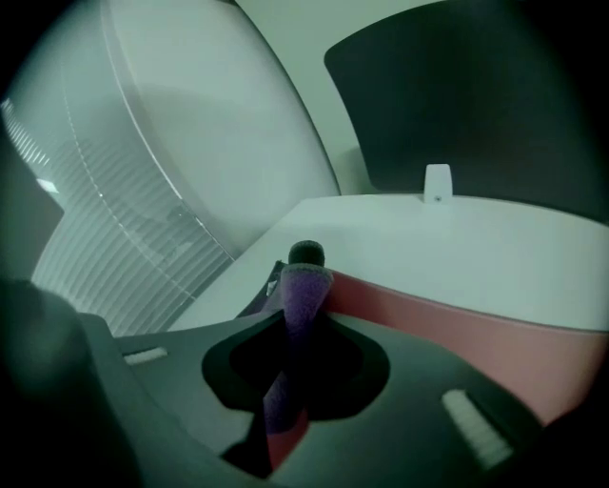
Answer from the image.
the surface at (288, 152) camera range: 360 millimetres.
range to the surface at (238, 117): 264 millimetres.
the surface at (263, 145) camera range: 317 millimetres.
